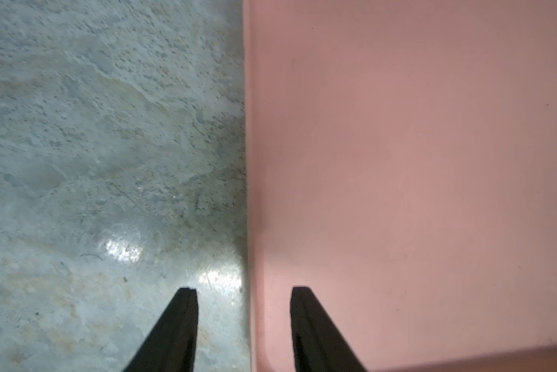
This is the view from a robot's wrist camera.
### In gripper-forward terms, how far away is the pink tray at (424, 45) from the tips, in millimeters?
69 millimeters

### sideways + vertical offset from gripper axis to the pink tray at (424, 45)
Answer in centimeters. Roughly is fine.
9 centimeters to the right, 8 centimeters up

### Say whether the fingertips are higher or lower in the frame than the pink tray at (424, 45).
lower

